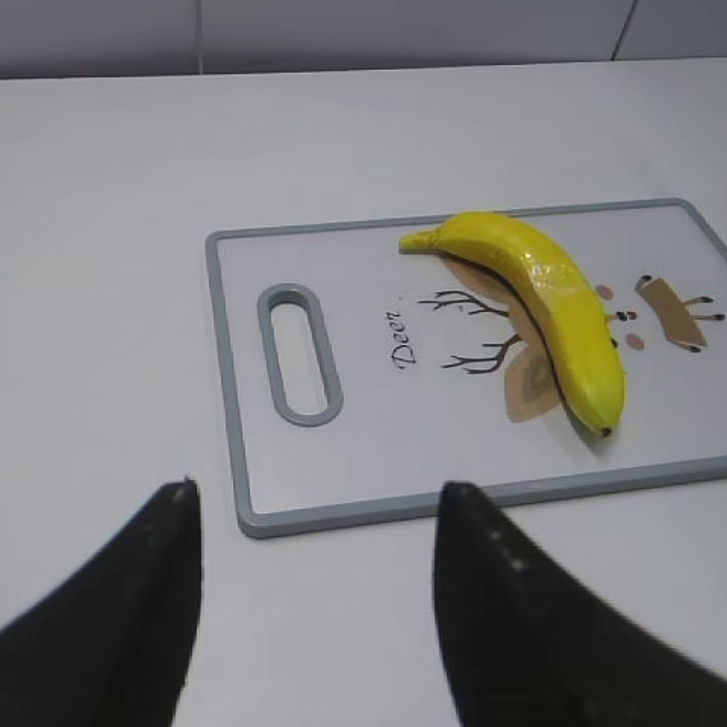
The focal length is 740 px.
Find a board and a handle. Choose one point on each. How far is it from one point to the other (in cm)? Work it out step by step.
Board: pixel (429, 362), depth ≈ 44.2 cm
Handle: pixel (280, 294), depth ≈ 47.6 cm
Offset in the image plane ≈ 9.9 cm
Depth offset = 47.6 − 44.2 = 3.4 cm
Total distance = √(offset in the image plane² + depth offset²) = √(9.9² + 3.4²) = 10.5 cm
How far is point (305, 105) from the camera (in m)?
0.628
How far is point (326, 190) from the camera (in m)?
0.554
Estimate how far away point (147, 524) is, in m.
0.100
